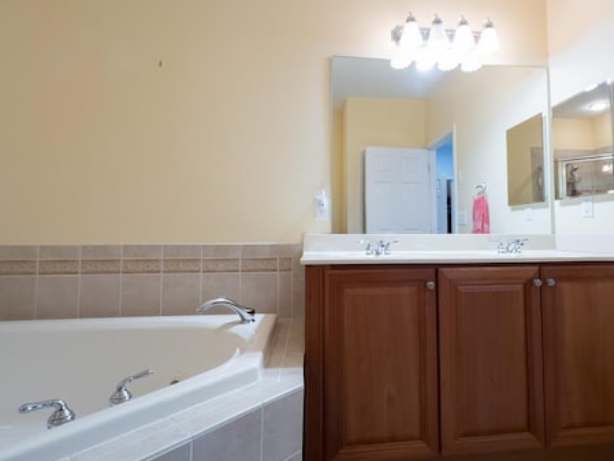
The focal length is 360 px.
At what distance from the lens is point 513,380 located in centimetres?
133

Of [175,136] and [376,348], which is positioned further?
[175,136]

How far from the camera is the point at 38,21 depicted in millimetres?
1833

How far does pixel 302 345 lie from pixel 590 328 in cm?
116

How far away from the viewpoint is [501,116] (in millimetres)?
1865

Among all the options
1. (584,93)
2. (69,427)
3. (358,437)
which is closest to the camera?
(69,427)

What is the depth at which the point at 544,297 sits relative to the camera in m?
1.33

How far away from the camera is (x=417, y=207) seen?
1.84 m

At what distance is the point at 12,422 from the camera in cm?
153

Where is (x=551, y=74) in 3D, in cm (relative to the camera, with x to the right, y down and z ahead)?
(139, -88, 182)

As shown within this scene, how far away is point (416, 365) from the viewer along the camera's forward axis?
52.5 inches

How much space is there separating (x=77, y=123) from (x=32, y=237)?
57 cm

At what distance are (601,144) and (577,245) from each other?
49 cm

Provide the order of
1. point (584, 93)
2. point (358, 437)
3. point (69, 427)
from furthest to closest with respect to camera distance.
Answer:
point (584, 93) > point (358, 437) > point (69, 427)

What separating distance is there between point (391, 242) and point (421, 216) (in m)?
0.22

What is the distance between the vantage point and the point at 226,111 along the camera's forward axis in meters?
1.84

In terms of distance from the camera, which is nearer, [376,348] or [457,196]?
[376,348]

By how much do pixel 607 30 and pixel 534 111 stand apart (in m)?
0.49

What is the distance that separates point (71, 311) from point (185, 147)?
0.93 metres

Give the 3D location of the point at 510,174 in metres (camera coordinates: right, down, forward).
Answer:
(1.14, -0.31, 1.84)

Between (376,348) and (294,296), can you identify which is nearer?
(376,348)

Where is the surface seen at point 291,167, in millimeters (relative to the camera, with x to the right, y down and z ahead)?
(-63, -330, 1846)

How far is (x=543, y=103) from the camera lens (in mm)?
1841
